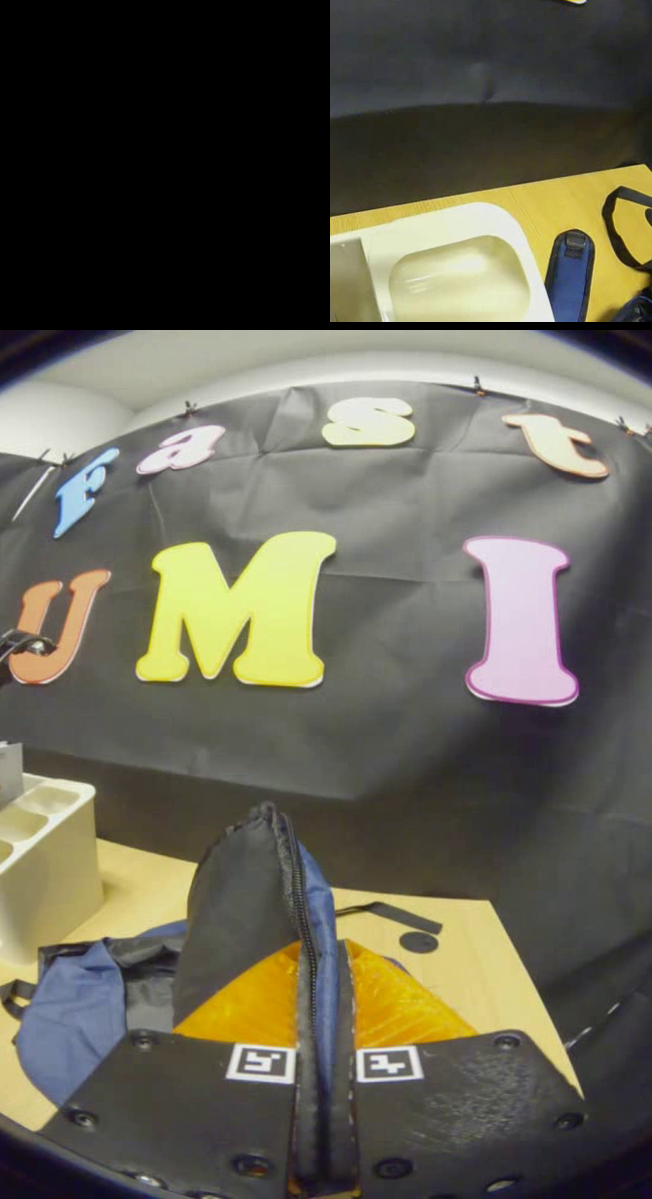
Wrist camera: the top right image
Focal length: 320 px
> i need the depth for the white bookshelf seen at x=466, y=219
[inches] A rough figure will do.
~8 inches
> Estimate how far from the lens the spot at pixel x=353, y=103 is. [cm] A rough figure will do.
~29 centimetres
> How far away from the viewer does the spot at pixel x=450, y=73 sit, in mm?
~326 millimetres
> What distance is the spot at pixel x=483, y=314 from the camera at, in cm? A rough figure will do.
~17 centimetres
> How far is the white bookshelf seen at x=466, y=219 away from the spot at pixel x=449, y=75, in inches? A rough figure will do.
~8 inches
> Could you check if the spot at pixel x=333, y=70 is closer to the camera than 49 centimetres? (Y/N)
Y
